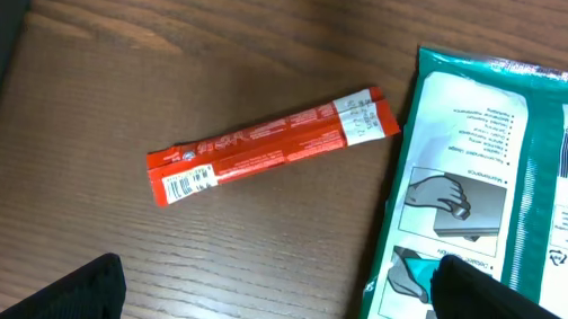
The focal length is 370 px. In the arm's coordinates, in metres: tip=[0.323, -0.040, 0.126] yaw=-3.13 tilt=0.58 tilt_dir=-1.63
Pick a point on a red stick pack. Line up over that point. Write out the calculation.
Red stick pack: pixel (273, 143)
Going straight down, the gripper lands at: (262, 225)
Error right in the picture: about 0.007 m
Error up in the picture: about 0.051 m
Picture right, in the arm's axes = (cos(yaw), sin(yaw)) = (cos(-3.13), sin(-3.13)) = (-1.000, -0.012)
Picture up, in the arm's axes = (-sin(yaw), cos(yaw)) = (0.012, -1.000)
Move = error right * picture right + error up * picture up = 0.007 * (-1.000, -0.012) + 0.051 * (0.012, -1.000) = (-0.006, -0.051) m
New position = tip + move = (0.323, -0.040) + (-0.006, -0.051) = (0.317, -0.091) m
Length of the move = sqrt((-0.006)^2 + (-0.051)^2) = 0.051 m
Lined up before moving (within 0.02 m)? 0.051 >= 0.02, so no
